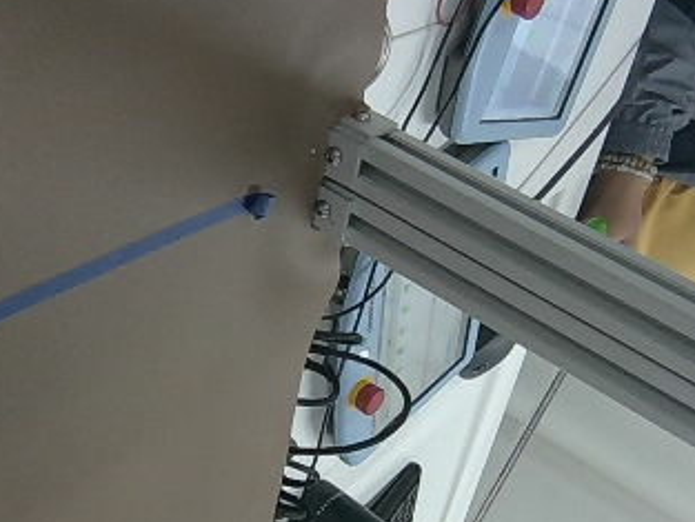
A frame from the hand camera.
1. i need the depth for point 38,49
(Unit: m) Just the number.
0.371
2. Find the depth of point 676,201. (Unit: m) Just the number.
1.417
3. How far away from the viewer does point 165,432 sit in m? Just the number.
0.564
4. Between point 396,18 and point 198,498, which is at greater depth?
point 396,18
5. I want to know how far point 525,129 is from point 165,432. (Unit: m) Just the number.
0.509
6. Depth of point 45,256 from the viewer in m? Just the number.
0.422
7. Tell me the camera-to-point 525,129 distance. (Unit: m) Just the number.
0.948
